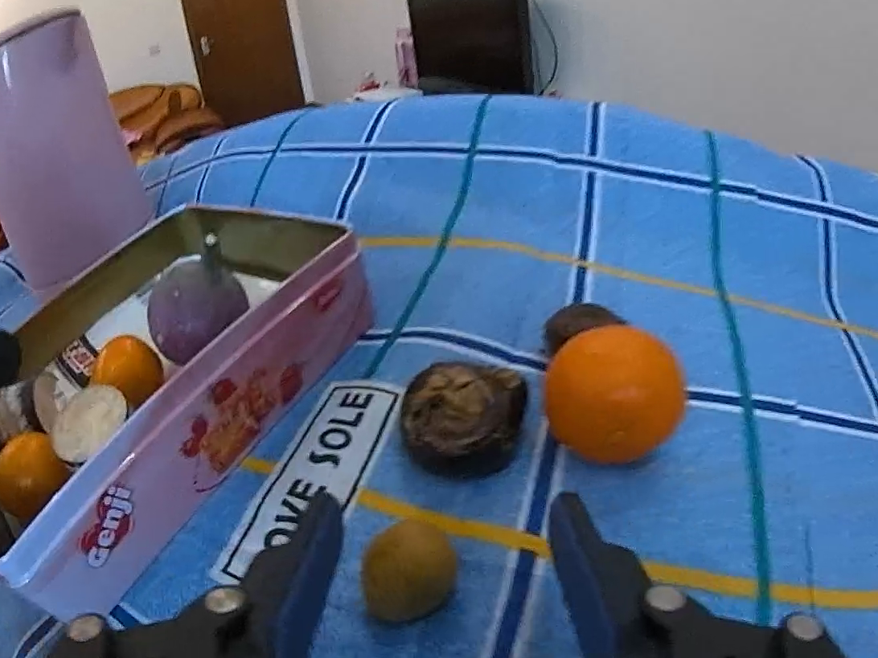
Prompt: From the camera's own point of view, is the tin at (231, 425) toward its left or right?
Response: left

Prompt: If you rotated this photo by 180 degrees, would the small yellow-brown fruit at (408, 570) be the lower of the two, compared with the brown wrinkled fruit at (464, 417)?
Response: no

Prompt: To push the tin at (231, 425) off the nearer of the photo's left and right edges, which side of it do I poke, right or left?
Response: right

